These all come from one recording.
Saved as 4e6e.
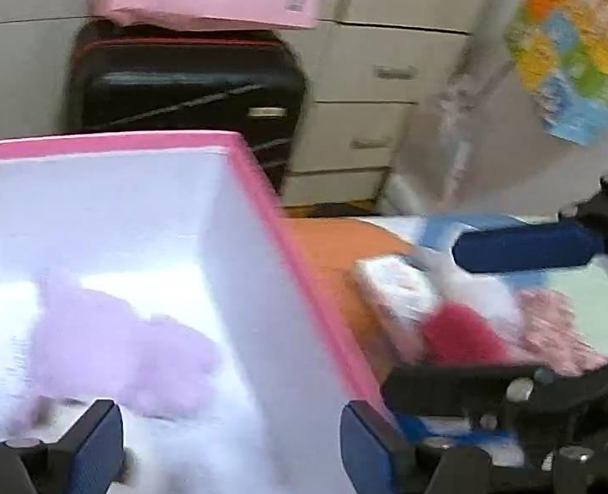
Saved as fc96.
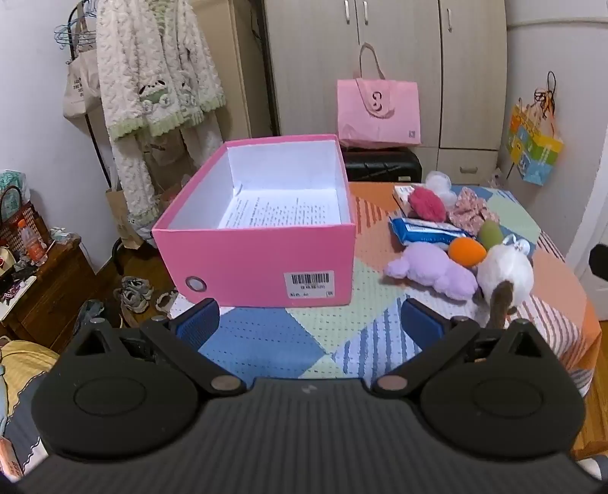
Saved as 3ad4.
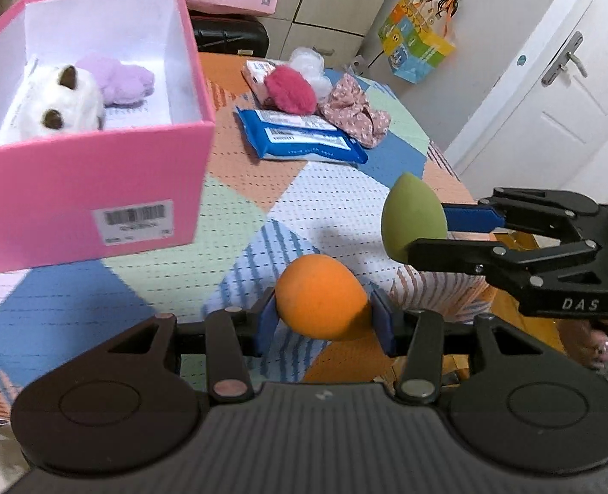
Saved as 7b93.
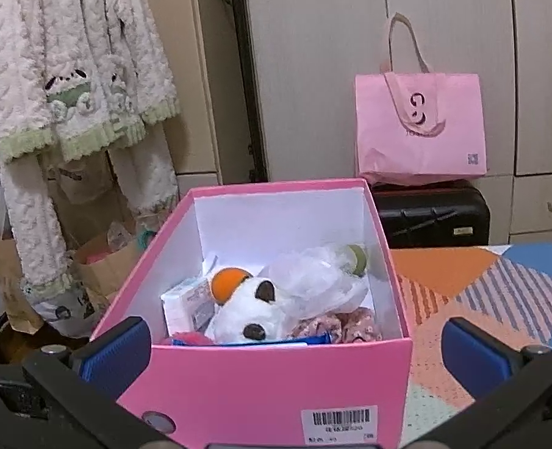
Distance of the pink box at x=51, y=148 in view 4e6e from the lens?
approximately 30.2 centimetres

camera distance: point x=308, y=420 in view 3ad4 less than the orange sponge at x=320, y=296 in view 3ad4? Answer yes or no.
yes

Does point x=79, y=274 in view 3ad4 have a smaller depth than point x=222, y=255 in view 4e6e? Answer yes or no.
yes

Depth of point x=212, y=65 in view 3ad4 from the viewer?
approximately 36.7 centimetres

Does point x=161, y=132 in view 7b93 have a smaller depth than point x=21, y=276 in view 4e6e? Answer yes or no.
no

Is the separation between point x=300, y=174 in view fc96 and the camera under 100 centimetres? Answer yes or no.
yes

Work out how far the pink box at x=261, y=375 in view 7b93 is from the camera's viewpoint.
approximately 26.5 centimetres

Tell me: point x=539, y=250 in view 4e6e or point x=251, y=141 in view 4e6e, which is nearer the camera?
point x=539, y=250 in view 4e6e

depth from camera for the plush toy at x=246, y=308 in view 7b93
approximately 37.6 centimetres

